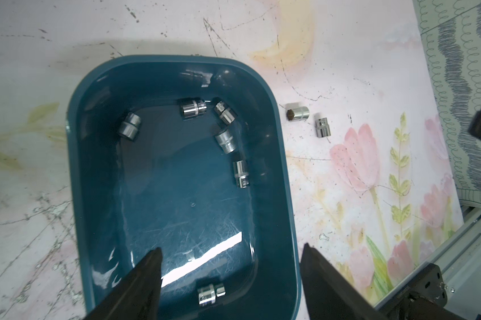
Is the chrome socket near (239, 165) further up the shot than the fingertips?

yes

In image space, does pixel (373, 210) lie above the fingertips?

yes

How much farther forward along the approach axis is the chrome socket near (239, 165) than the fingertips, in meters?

0.13m

